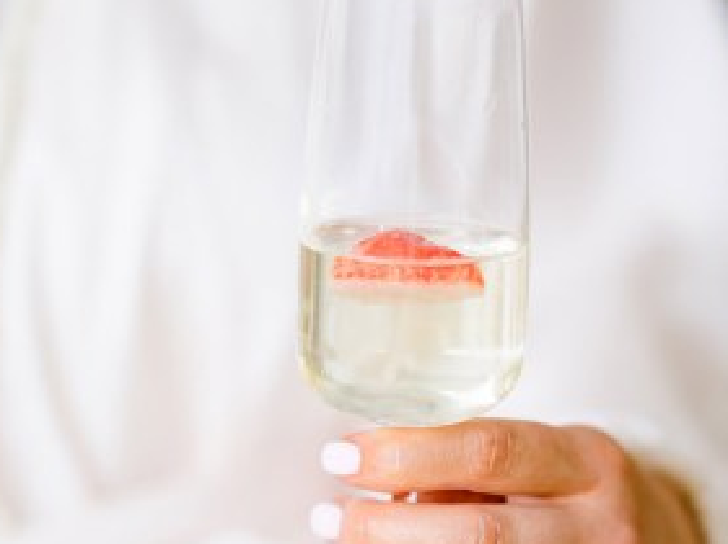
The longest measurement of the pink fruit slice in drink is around 1.4 inches.
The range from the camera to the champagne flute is 26.4 inches.
